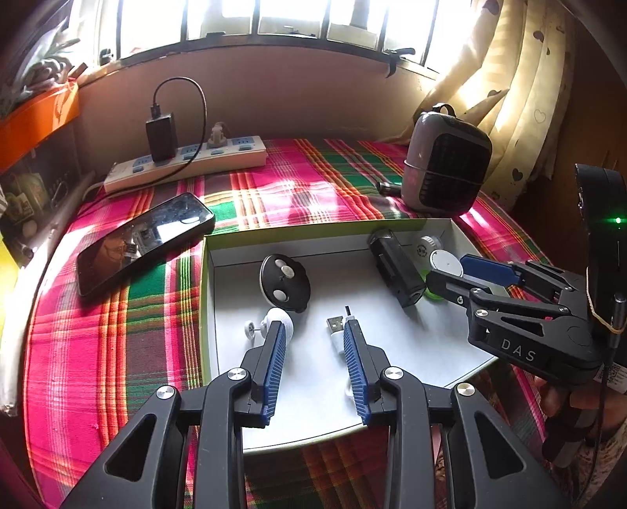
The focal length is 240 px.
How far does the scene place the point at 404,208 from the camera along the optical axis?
29.2 cm

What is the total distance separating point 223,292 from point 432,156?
253mm

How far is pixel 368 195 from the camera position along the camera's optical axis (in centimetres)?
30.1

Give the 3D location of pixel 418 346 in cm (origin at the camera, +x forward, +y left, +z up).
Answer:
(16.4, -7.9, -6.1)

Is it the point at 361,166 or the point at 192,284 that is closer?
the point at 192,284

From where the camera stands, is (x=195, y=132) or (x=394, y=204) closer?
(x=394, y=204)

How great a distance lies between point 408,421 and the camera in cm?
5.4

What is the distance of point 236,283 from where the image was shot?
18.2cm

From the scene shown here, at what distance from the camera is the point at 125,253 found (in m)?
0.176

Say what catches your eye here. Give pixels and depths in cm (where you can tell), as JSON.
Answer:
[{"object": "black puck", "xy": [285, 283], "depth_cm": 16.5}, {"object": "box", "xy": [204, 298], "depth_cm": 13.9}, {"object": "phone", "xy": [145, 241], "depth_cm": 18.9}, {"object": "white earbud", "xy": [280, 319]}]

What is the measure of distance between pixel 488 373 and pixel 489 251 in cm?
17.9

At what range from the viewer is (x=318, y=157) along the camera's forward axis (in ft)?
1.215

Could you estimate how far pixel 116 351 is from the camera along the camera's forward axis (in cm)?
12.8

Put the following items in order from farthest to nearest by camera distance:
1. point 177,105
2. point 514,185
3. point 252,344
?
point 514,185, point 177,105, point 252,344

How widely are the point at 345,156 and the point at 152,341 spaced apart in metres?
0.388

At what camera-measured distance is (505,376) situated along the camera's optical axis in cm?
14.8

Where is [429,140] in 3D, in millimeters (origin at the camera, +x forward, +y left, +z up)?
(220, -127, 139)

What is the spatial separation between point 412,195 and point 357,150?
0.204m
